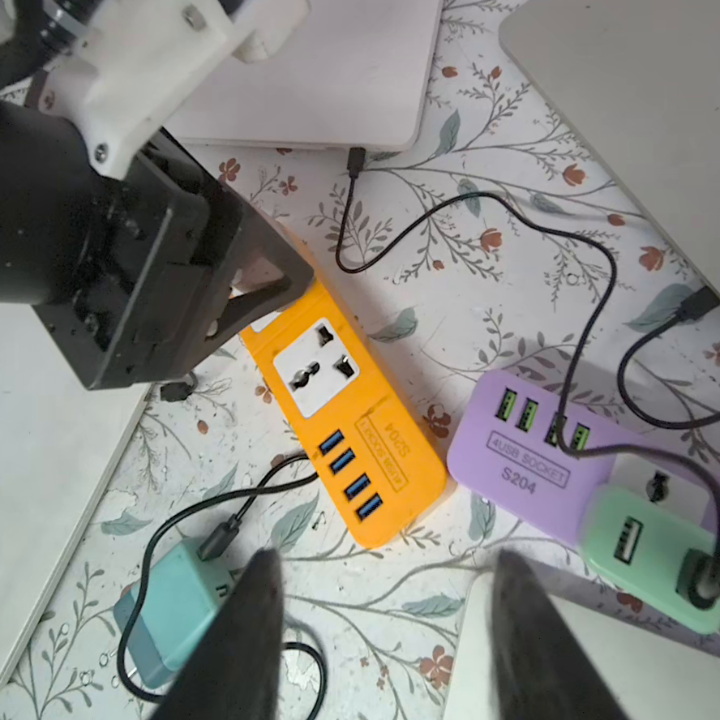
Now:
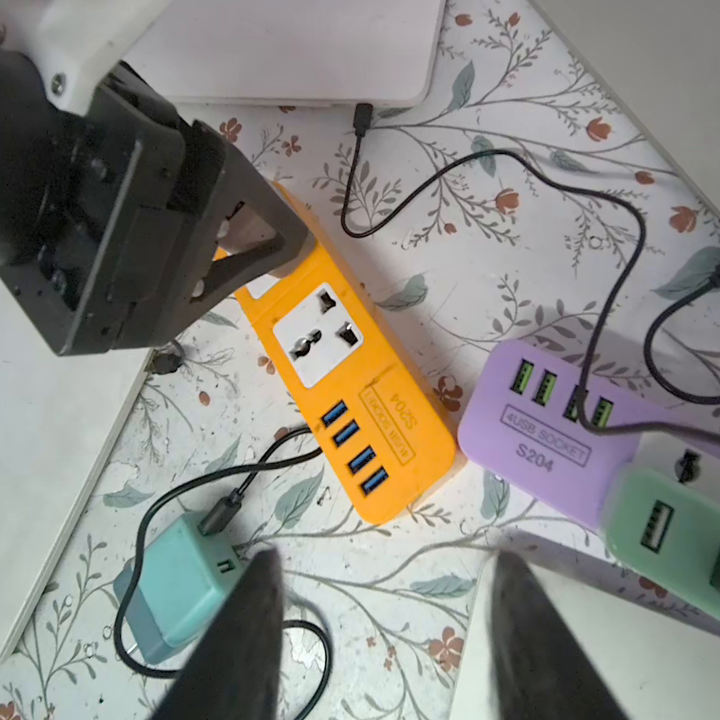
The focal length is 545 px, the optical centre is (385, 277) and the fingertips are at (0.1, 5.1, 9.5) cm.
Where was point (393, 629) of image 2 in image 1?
[386, 649]
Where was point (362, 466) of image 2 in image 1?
[358, 493]
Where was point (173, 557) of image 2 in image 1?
[173, 582]
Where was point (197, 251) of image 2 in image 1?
[213, 297]
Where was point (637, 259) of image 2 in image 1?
[610, 294]
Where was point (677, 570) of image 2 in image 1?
[647, 579]
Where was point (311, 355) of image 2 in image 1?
[310, 386]
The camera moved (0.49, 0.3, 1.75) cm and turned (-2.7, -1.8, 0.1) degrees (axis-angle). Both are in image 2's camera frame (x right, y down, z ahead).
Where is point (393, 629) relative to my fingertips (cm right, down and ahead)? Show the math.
In image 1: (386, 649)
Lens distortion: small, but non-square pixels can throw off triangulation
Depth ≈ 23.5 cm
Right of the camera ≈ 0.3 cm
Down from the camera ≈ 14.2 cm
From the fingertips = (right, down, depth) - fingertips = (0.3, 14.2, 23.5) - (0.1, 5.1, 9.5) = (0.2, 9.1, 14.0) cm
Would closing now pinch that exact spot? no
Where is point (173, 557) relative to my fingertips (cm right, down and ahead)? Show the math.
In image 1: (173, 582)
Lens distortion: small
With the camera's turn undone = (173, 582) rotated by (2.7, 1.8, -0.1) degrees = (198, 546)
Disparity in x = 198 - 173 = 25 px
Pixels from centre = 198 - 385 = -187 px
Depth = (focal length · move right - pixels from centre · move ahead) / disparity = (545 · 0.49 - (-187) · 1.75) / 25 = (267.05 - (-327.25)) / 25 = 594.3 / 25 = 23.8 cm
Right of the camera ≈ -9.3 cm
Down from the camera ≈ 11.4 cm
From the fingertips = (right, down, depth) - fingertips = (-9.3, 11.4, 23.8) - (0.1, 5.1, 9.5) = (-9.4, 6.3, 14.3) cm
Would closing now pinch that exact spot? no
